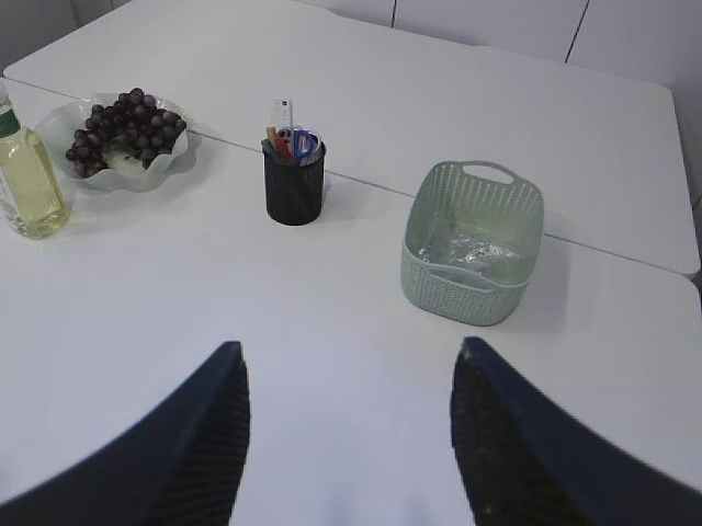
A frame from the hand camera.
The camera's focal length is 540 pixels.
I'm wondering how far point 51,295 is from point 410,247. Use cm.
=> approximately 42.6 centimeters
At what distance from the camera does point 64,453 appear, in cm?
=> approximately 50.6 centimeters
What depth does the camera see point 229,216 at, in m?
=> approximately 0.752 meters
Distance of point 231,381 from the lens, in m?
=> approximately 0.100 meters
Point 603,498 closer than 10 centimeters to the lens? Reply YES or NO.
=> YES
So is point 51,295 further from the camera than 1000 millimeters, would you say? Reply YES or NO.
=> NO
